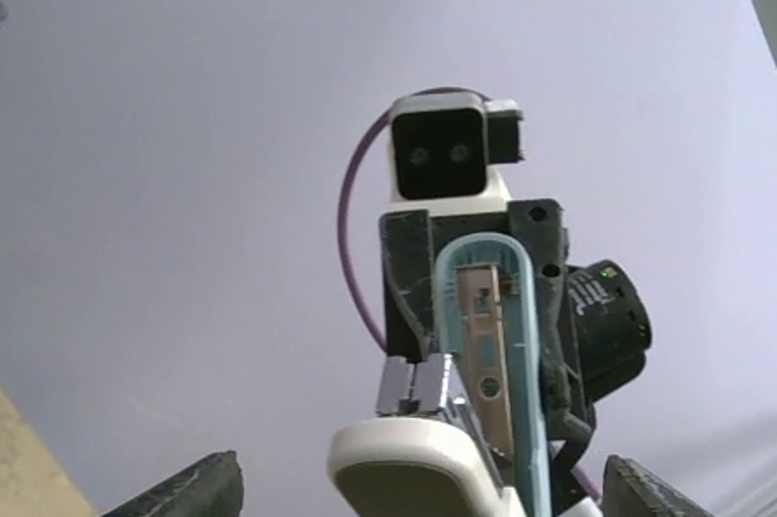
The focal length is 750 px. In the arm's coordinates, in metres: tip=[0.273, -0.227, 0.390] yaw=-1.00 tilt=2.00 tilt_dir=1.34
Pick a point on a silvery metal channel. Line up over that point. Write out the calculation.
Silvery metal channel: at (490, 350)
Where the gripper would land: (419, 471)
Error right in the picture ≈ -0.010 m, ignoring height (the point only appears right of the landing spot because of the viewpoint)
Error up in the picture ≈ 0.071 m
Picture right, in the arm's axes = (cos(yaw), sin(yaw)) = (cos(-1.00), sin(-1.00)) = (0.540, -0.841)
Picture up, in the arm's axes = (-sin(yaw), cos(yaw)) = (0.841, 0.540)
Move = error right × picture right + error up × picture up = -0.010 × (0.540, -0.841) + 0.071 × (0.841, 0.540) = (0.054, 0.047) m
Goal = tip + move = (0.273, -0.227) + (0.054, 0.047) = (0.327, -0.180) m
Length of the move = √(0.054² + 0.047²) = 0.072 m
Lined up to begin with (within 0.02 m)? 0.072 ≥ 0.02, so no
